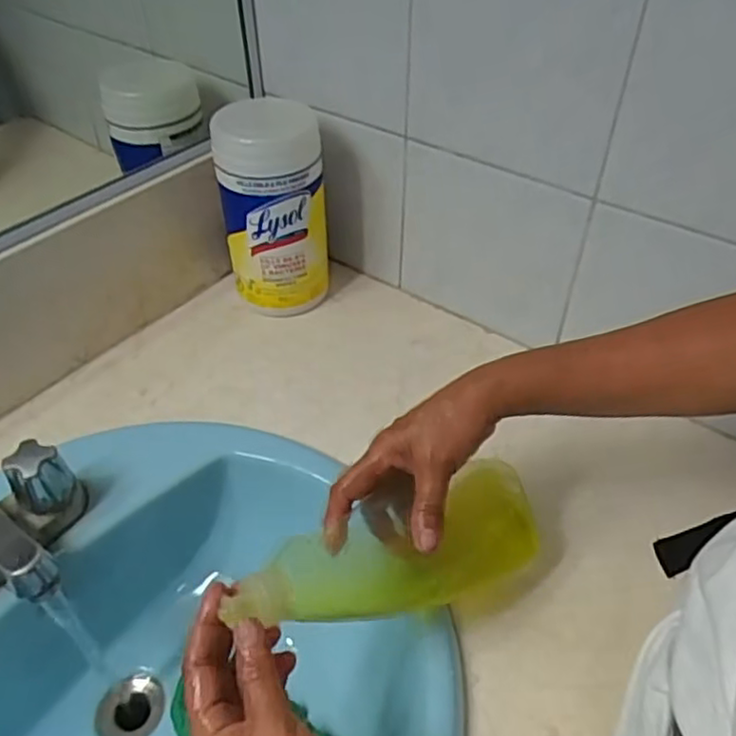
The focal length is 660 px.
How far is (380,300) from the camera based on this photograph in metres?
0.80

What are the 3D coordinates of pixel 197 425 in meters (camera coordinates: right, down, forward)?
(-0.159, 0.054, 0.610)

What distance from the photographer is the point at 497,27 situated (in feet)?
1.82

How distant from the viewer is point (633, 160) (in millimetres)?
532

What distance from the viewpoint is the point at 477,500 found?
49.3 centimetres

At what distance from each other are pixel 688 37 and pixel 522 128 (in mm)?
152

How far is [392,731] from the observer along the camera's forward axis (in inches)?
18.50

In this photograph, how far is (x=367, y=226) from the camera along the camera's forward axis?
0.76 metres

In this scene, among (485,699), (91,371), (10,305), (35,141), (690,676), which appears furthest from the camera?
(35,141)

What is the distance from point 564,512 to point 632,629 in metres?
0.11

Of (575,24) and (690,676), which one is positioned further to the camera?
(575,24)

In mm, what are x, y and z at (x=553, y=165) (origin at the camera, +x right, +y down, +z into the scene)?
(163, -178, 581)

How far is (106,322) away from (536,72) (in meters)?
0.50

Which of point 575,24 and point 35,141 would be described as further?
point 35,141

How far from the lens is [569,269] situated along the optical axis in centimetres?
62.9

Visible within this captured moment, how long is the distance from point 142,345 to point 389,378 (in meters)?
0.28

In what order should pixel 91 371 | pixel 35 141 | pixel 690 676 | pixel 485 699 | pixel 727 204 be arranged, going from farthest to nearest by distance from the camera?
pixel 35 141 → pixel 91 371 → pixel 727 204 → pixel 485 699 → pixel 690 676

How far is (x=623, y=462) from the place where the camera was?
60.8 cm

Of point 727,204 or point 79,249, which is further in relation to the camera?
point 79,249

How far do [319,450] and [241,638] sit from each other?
0.27m

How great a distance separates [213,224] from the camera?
30.59 inches

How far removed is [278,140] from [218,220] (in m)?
0.19

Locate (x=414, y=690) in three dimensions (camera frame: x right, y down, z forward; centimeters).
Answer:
(3.2, 22.3, 45.6)
